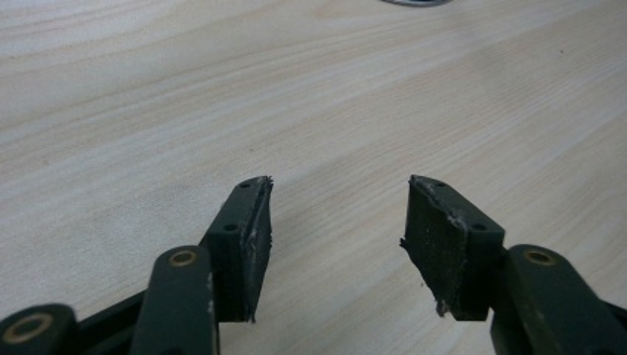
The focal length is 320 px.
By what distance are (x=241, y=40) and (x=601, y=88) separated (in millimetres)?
257

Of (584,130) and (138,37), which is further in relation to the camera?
(584,130)

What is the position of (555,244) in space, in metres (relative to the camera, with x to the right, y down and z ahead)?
(0.132, 0.036, 0.173)

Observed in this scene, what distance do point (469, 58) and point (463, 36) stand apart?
1.8cm

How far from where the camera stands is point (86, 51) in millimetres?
140

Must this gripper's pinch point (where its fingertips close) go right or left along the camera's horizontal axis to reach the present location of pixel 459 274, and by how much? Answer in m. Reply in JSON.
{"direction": "right", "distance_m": 0.023}

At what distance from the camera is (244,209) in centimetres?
8.2

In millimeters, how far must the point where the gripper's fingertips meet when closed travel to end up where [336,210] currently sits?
34

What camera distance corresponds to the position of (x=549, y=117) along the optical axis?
207 millimetres

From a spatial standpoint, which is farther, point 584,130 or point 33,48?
point 584,130

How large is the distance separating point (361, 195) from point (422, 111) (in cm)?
6.5

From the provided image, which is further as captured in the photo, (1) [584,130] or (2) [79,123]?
(1) [584,130]

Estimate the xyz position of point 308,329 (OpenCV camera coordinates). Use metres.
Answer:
(-0.002, 0.060, 0.127)

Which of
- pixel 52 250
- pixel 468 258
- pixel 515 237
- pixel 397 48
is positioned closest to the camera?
pixel 468 258

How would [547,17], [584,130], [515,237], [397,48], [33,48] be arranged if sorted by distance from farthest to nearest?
[547,17] → [584,130] → [397,48] → [515,237] → [33,48]

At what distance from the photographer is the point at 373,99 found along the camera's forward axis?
0.173 meters

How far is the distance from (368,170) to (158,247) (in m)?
0.098

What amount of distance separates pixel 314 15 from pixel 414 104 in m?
0.076

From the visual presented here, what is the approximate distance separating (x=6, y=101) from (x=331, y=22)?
0.509ft

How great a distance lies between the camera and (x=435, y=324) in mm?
141

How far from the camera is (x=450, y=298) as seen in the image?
77mm

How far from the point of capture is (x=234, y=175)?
0.459 feet

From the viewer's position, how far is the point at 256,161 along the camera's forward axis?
0.145 meters

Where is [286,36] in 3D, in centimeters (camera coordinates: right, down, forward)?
(-1.5, -7.6, 17.2)

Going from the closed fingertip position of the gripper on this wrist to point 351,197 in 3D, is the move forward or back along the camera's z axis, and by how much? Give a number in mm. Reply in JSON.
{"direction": "forward", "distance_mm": 37}

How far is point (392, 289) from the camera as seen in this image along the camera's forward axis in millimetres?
142

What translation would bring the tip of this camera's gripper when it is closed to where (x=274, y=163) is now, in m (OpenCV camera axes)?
(-0.027, -0.014, 0.033)
